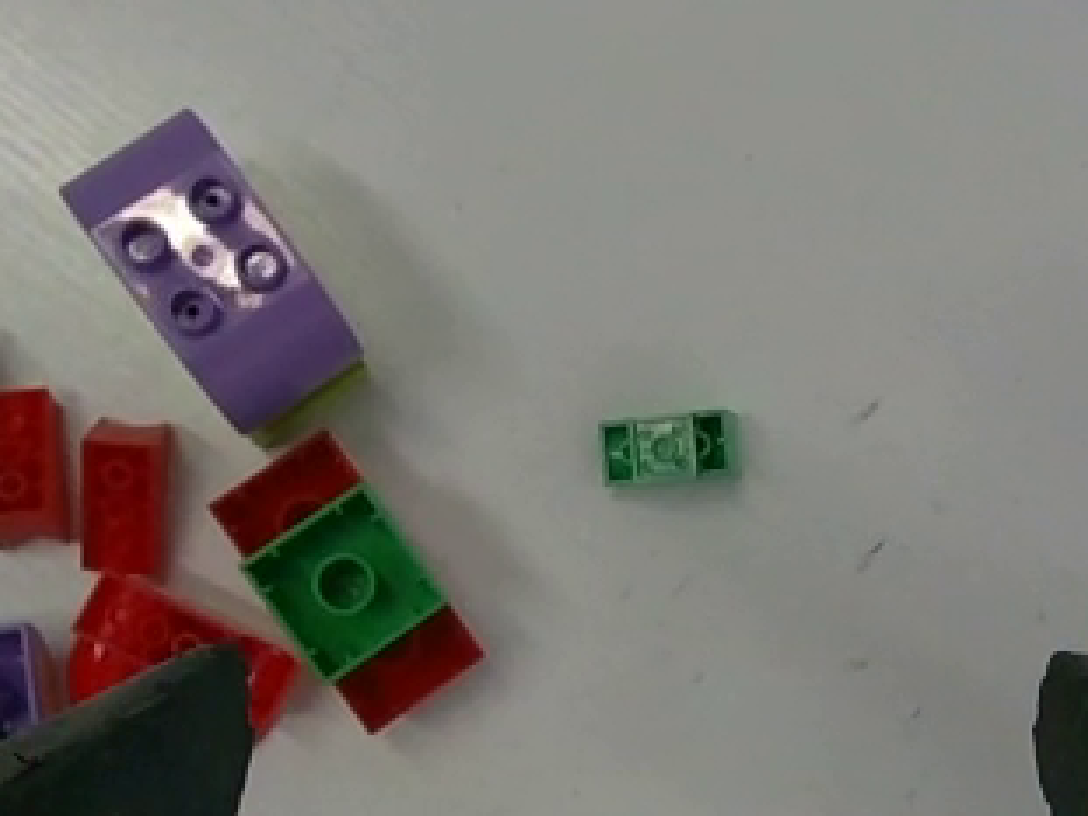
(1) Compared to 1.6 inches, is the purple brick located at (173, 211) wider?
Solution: no
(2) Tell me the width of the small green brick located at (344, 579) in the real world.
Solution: 1.2 inches
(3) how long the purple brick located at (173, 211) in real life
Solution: 2.4 inches
